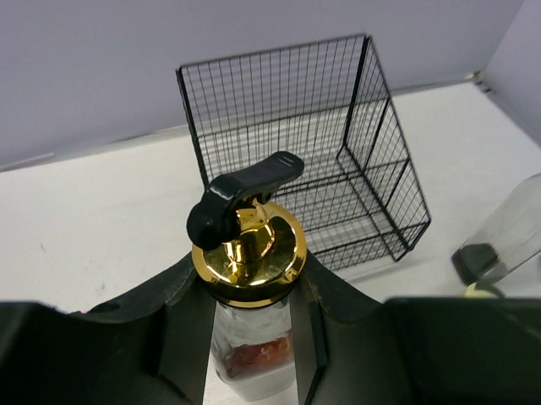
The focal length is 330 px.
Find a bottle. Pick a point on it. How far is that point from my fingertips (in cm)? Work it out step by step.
Where the fingertips would meet: at (254, 245), depth ≈ 14.9 cm
Bottle: at (248, 251), depth ≈ 10.4 cm
Ahead = object depth - fingertip depth = 10.4 - 14.9 = -4.5 cm
Right of the fingertips ≈ 0.0 cm
Down from the fingertips ≈ -0.3 cm
Distance = sqrt(ahead^2 + right^2 + down^2) = sqrt((-4.5)^2 + 0.0^2 + (-0.3)^2) = 4.5 cm
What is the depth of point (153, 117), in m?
0.643
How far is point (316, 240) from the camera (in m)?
0.514
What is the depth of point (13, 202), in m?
0.569
